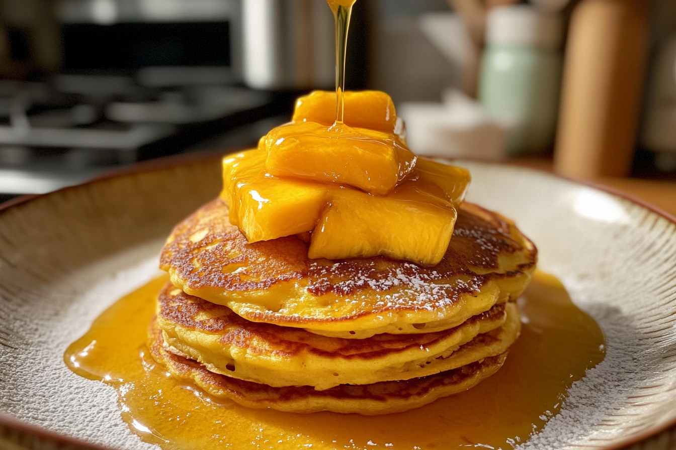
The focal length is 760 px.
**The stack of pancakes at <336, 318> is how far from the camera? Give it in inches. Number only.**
8.1

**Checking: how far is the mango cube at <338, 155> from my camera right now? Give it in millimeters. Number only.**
215

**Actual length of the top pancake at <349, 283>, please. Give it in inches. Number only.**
4.2

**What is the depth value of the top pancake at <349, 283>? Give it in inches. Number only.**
8.5

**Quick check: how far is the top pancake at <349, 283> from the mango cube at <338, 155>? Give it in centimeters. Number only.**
3.6

